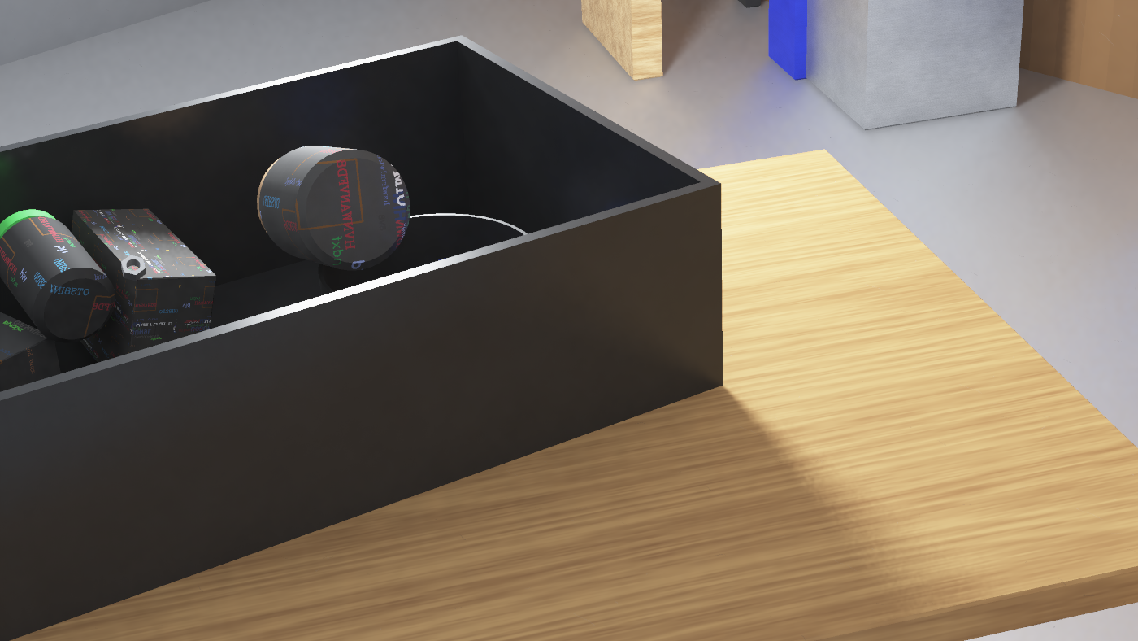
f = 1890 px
I need the actual distance from the nut at (132, 262) to the jar at (54, 276), not the on-screen one.
Options: 0.10 metres | 0.16 metres | 0.06 metres | 0.25 metres
Answer: 0.06 metres
Checking: how far is the surface at (619, 130) from my camera right now?
Options: 1.47 metres | 0.52 metres | 0.87 metres | 0.31 metres
Answer: 1.47 metres
Would the nut at (132, 262) be more than 0.7 metres from the camera in this shot?
Options: Yes | No
Answer: Yes
